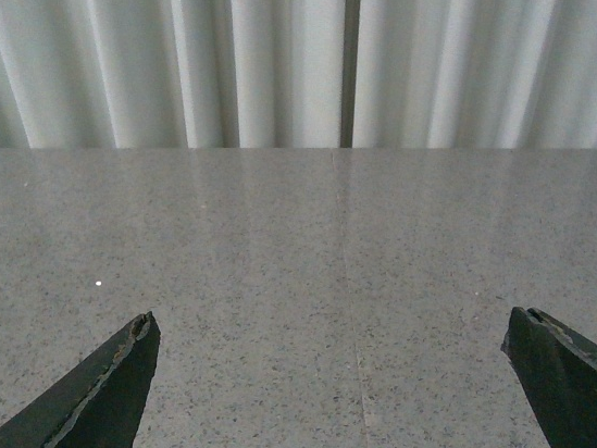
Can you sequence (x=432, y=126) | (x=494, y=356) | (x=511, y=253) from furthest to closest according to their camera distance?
(x=432, y=126), (x=511, y=253), (x=494, y=356)

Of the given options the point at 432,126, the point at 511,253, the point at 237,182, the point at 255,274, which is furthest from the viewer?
the point at 432,126

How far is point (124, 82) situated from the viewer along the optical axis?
643 millimetres

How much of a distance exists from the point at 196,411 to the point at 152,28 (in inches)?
22.32

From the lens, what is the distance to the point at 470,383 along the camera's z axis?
290 mm

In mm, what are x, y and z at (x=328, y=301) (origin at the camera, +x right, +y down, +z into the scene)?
(25, 64, 360)

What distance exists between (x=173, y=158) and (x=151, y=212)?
16.8cm

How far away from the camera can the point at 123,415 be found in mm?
81

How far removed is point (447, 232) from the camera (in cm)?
46.1

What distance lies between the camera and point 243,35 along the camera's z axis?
61.4 cm

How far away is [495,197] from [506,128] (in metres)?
0.22

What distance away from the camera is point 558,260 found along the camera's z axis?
42.0 cm

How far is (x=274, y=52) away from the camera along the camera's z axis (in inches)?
25.30

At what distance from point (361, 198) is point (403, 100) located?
0.811 ft

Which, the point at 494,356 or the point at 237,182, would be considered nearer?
the point at 494,356

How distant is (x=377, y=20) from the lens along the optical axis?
603 mm

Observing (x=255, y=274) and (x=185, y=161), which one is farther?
(x=185, y=161)

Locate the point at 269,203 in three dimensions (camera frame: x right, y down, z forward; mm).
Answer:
(-35, -24, 512)

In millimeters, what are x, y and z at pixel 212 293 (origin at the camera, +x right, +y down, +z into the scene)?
(-73, 59, 367)

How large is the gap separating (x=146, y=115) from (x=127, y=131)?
0.124 feet

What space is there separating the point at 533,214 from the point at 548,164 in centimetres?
17.7

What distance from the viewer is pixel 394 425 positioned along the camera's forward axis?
26.2 cm

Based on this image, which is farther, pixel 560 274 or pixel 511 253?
pixel 511 253
